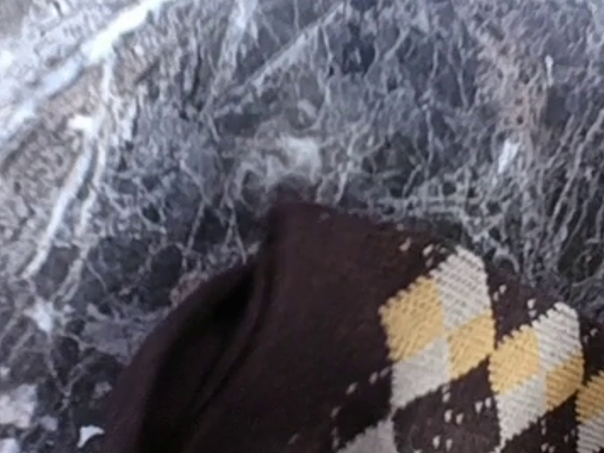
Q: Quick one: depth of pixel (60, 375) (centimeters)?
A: around 10.9 centimeters
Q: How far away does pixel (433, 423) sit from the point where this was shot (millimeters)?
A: around 117 millimeters
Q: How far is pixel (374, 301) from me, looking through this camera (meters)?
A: around 0.116 meters
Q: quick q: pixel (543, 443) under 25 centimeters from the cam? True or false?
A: true
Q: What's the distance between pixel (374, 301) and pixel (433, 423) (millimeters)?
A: around 30 millimeters
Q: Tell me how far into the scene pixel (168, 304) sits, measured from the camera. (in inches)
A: around 4.5 inches
